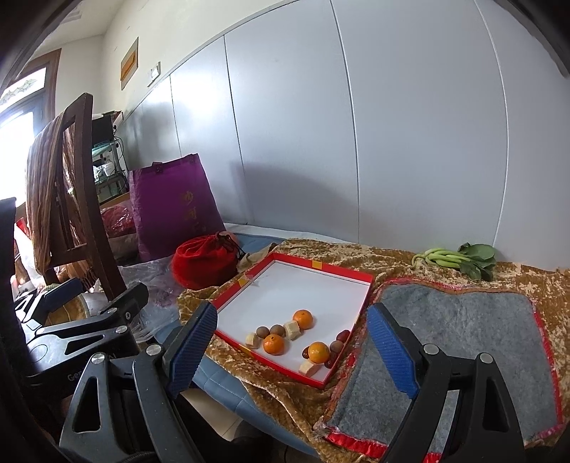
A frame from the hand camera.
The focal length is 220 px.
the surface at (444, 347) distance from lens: 27.0 centimeters
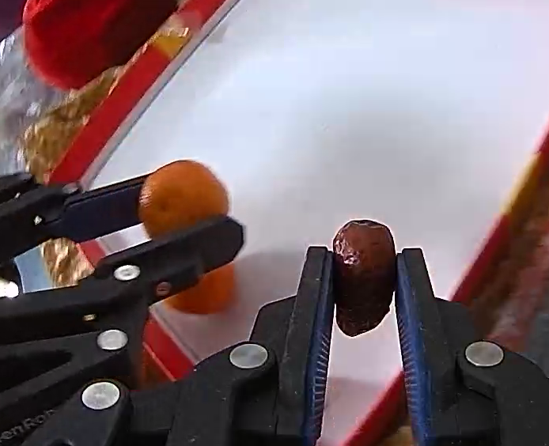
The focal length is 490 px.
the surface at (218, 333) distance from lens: 22.2 centimeters
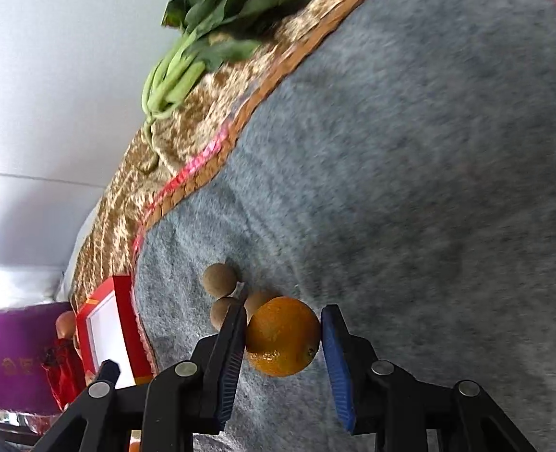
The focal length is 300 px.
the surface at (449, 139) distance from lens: 9.8 centimeters
